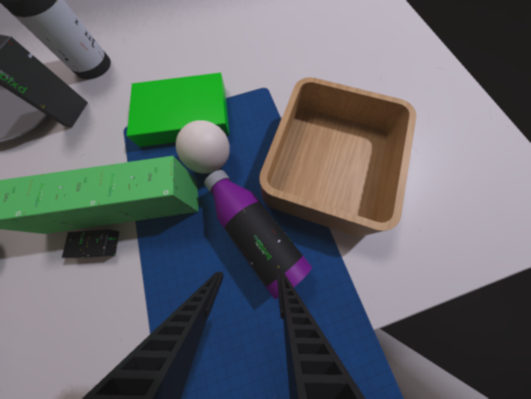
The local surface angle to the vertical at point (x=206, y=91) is 90 deg.
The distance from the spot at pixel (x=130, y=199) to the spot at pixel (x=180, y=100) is 17.1 centimetres.
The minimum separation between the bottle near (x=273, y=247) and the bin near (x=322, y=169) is 0.8 centimetres.
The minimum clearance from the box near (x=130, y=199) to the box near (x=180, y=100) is 7.0 centimetres.
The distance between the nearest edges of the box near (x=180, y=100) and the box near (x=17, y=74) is 9.3 centimetres.
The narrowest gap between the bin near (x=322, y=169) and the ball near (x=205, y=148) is 5.4 centimetres.
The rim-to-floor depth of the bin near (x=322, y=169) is 4.7 centimetres.
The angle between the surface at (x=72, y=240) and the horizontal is 0 deg.
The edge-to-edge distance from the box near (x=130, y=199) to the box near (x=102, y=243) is 0.6 centimetres.
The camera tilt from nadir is 17 deg.
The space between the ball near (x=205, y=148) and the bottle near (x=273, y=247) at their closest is 0.9 centimetres.
